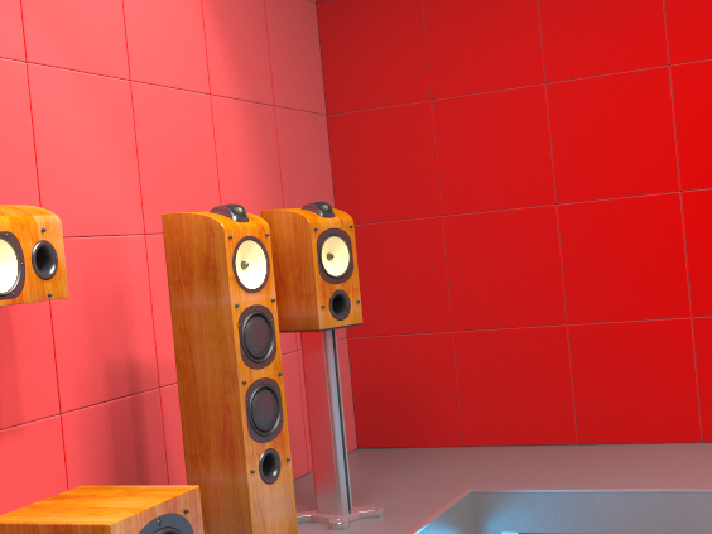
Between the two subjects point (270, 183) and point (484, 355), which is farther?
point (484, 355)

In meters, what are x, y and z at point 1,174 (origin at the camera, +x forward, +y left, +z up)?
(3.04, 0.96, 0.25)

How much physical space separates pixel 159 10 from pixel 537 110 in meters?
1.64

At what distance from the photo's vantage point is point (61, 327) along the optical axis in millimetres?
3217

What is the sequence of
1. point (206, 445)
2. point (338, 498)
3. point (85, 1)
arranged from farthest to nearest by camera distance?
point (338, 498) > point (85, 1) > point (206, 445)

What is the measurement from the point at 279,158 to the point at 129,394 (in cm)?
141

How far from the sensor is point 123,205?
3538mm

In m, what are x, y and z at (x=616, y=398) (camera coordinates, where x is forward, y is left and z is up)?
(4.55, -1.06, -0.53)

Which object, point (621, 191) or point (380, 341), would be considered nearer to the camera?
point (621, 191)

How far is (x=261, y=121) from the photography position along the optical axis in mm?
4436

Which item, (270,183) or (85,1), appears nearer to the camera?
(85,1)

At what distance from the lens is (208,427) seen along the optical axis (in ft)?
10.4

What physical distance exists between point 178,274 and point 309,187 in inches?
65.2

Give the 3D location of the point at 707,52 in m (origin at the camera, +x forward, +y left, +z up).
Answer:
(4.34, -1.37, 0.84)

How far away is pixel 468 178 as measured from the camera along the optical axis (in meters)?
4.75

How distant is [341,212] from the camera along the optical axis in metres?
3.74

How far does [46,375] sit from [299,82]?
206 centimetres

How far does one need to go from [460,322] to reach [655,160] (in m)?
1.06

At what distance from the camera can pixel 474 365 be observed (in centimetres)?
478

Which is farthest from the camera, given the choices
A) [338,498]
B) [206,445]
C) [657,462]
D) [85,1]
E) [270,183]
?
[270,183]

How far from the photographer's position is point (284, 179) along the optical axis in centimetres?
457

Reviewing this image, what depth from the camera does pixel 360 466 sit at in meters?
4.61

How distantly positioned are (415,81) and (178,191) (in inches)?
55.9
